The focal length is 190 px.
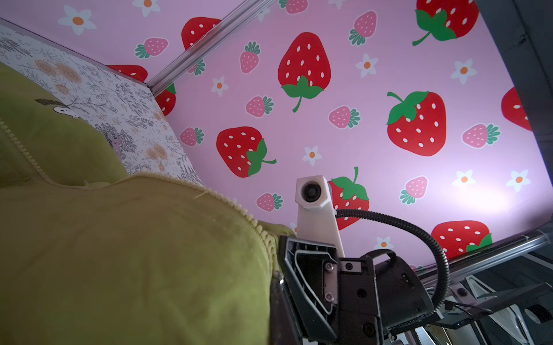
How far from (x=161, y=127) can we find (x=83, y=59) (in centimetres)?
21.0

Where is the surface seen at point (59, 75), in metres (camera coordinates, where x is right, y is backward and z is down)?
(-0.403, -0.372, -0.192)

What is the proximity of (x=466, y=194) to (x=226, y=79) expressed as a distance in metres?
0.861

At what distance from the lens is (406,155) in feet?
2.023

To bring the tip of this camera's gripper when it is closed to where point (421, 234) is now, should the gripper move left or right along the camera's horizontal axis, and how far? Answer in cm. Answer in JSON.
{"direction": "right", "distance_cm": 14.8}

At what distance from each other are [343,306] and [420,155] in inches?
25.44

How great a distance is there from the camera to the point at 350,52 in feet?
1.972

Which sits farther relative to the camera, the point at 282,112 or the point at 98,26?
the point at 282,112

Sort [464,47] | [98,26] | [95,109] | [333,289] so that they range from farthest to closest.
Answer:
[464,47]
[98,26]
[95,109]
[333,289]

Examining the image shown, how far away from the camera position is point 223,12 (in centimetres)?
59.6

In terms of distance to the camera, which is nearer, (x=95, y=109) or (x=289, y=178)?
(x=95, y=109)

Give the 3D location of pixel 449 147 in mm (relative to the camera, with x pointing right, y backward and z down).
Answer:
(558, -593, -97)

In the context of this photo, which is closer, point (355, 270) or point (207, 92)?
point (355, 270)

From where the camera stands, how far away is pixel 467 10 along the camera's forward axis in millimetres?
537

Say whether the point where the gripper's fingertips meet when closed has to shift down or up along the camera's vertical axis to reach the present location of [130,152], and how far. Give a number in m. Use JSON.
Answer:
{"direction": "up", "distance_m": 0.112}

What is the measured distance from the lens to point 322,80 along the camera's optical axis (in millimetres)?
624

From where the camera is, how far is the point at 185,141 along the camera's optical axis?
2.374ft

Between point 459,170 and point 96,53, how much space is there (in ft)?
3.528

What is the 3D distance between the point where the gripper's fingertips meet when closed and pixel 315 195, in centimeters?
13.5

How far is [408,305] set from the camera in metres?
0.190

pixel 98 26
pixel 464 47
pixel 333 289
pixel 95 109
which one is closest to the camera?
pixel 333 289

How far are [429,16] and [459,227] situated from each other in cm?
61.2

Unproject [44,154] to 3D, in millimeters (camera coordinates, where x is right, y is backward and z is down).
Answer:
(-278, -239, -32)

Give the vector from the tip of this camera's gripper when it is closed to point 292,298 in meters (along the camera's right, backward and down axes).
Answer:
(0.016, -0.028, 0.019)

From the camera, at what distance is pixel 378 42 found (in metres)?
0.584

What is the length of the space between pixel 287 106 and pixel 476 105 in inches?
21.76

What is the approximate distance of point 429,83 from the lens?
57.5 cm
